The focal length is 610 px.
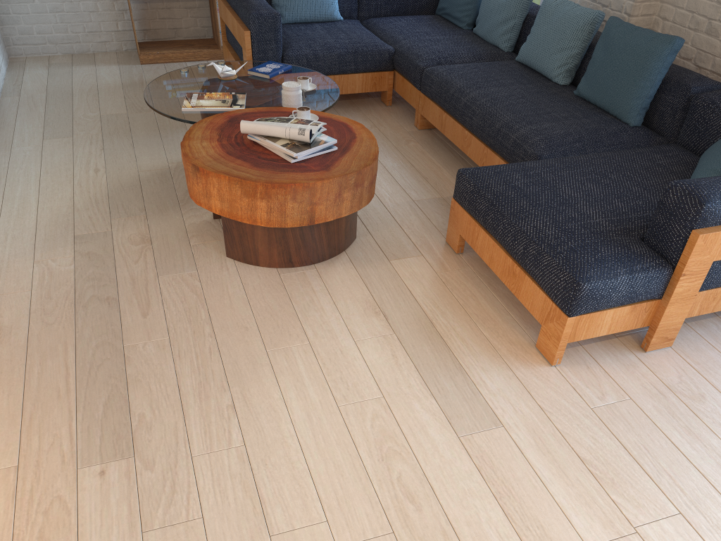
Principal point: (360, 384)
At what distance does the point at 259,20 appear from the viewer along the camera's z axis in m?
3.84

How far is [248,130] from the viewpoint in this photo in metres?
2.71

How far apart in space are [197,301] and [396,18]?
3.32 meters

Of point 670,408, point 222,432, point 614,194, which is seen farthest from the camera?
point 614,194

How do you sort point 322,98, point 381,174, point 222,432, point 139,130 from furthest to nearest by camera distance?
point 139,130 → point 381,174 → point 322,98 → point 222,432

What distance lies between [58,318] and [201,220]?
96 centimetres

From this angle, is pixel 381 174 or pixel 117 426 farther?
pixel 381 174

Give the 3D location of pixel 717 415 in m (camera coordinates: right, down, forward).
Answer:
(1.30, 0.11, 2.24)

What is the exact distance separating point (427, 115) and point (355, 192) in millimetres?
1662

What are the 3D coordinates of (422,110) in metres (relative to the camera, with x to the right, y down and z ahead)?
(0.41, -1.81, 4.05)

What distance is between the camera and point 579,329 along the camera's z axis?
90.9 inches

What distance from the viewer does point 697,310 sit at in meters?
2.48

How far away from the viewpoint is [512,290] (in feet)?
8.43

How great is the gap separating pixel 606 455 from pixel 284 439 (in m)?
1.09

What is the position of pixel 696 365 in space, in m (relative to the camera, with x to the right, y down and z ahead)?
(1.34, -0.08, 2.44)

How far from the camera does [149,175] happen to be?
11.6 feet

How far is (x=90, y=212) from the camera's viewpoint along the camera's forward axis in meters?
3.19

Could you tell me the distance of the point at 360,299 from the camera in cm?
270

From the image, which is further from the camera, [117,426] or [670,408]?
[670,408]

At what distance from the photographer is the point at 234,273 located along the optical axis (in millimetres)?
2815

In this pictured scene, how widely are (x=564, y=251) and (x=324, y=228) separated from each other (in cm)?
108

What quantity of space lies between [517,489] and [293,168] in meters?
1.63
